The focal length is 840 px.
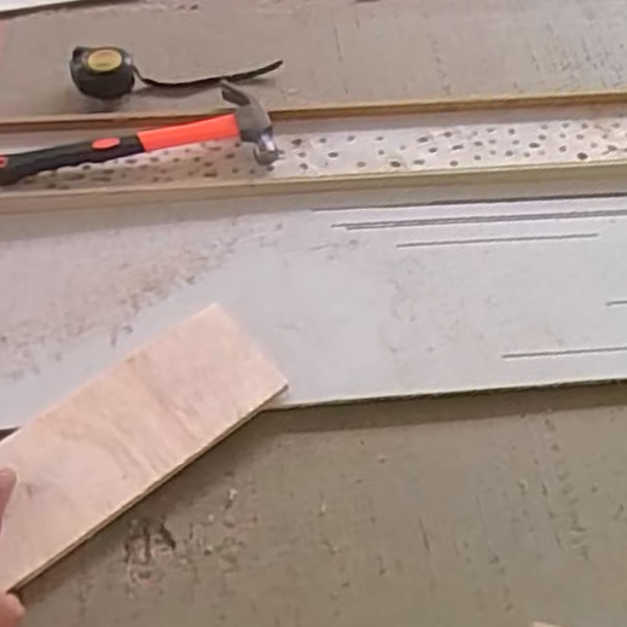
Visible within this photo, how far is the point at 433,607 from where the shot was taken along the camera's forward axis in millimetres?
580

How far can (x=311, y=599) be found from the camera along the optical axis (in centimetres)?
58.3

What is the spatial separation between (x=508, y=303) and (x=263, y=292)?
0.205 metres

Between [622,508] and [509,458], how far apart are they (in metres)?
0.086

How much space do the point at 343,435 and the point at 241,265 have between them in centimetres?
17.9

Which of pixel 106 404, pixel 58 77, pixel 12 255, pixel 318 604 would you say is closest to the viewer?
pixel 318 604

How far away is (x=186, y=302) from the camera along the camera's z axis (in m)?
0.707

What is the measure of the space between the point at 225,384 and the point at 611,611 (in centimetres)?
31.1

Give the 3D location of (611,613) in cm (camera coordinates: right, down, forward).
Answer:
(19.9, 19.6, 57.4)

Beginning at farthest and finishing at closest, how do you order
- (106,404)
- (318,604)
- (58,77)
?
(58,77), (106,404), (318,604)

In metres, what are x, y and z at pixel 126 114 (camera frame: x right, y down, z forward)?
(-0.187, -0.202, 0.831)

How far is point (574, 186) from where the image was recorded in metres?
0.778

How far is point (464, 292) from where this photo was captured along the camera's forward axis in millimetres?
710

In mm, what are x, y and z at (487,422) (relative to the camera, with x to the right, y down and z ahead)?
(135, 82, 655)

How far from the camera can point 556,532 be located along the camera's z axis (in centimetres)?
60.7

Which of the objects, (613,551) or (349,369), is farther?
(349,369)

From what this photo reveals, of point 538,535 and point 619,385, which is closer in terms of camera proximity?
point 538,535

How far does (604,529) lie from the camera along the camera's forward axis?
610mm

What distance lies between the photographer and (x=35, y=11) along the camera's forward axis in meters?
0.951

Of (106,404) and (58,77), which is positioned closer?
(106,404)

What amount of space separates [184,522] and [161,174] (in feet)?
1.109

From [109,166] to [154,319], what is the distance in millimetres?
181

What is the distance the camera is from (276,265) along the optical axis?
730 millimetres
